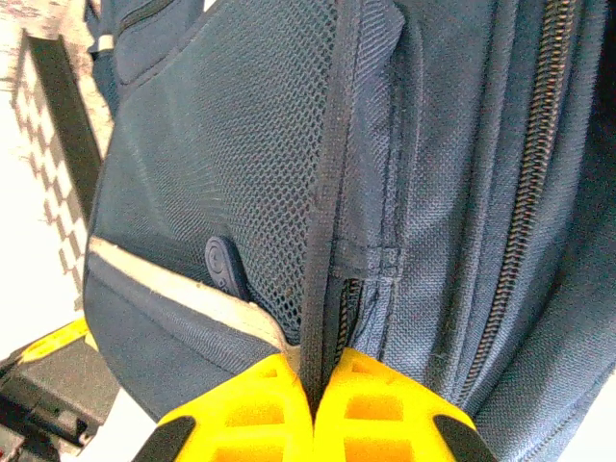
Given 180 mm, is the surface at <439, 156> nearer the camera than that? Yes.
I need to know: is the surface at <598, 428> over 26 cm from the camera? No.
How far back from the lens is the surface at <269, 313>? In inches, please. About 3.9 in.
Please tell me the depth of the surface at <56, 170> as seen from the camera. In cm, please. About 49.7 cm.
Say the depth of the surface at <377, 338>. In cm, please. About 9.9 cm.
